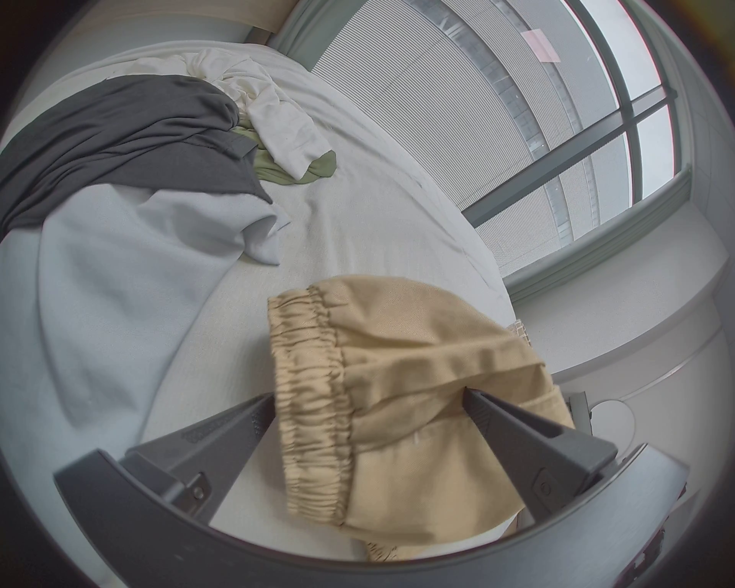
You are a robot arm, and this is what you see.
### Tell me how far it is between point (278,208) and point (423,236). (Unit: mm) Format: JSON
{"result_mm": 315}

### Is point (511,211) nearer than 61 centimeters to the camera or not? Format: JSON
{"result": false}

